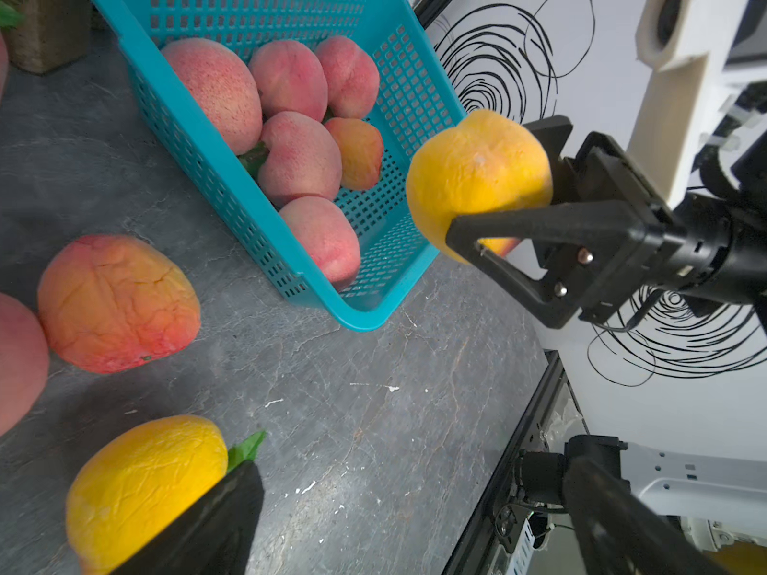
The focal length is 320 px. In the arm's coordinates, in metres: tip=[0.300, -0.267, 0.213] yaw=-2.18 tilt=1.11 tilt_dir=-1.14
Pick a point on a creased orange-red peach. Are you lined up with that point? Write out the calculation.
Creased orange-red peach: at (117, 296)
Where the gripper would land if lowered straight down: (203, 456)
Offset right in the image ≈ -0.075 m
Offset up in the image ≈ 0.074 m
Image right, in the arm's axes = (cos(yaw), sin(yaw)) = (cos(-2.18), sin(-2.18)) = (-0.572, -0.820)
Image up, in the arm's axes = (-sin(yaw), cos(yaw)) = (0.820, -0.572)
Move = offset right × image right + offset up × image up = -0.075 × (-0.572, -0.820) + 0.074 × (0.820, -0.572) = (0.104, 0.019) m
Target = tip + move = (0.300, -0.267) + (0.104, 0.019) = (0.404, -0.248) m
Length of the move = √(0.104² + 0.019²) = 0.106 m
Lined up (within 0.02 m)? 0.106 ≥ 0.02, so no
